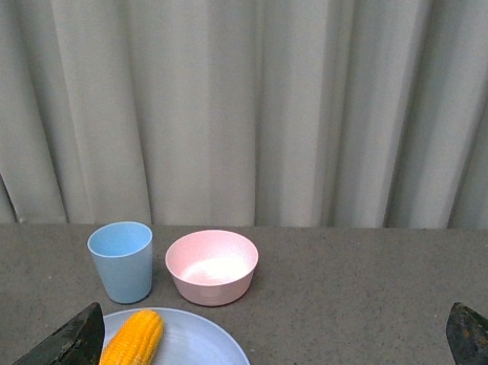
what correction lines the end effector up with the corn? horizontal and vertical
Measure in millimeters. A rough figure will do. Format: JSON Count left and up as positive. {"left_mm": 110, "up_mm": -242}
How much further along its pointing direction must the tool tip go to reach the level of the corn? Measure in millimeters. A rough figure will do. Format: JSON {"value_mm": 202}
